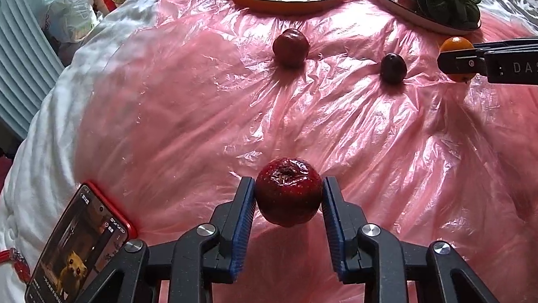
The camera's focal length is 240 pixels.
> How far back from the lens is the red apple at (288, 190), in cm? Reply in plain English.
Roughly 10.1 cm from the viewpoint.
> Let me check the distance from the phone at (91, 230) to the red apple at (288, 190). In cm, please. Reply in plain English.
It comes to 15.9 cm.
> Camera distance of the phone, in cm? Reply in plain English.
Estimated at 12.6 cm.
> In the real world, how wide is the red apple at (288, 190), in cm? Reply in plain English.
About 3.1 cm.
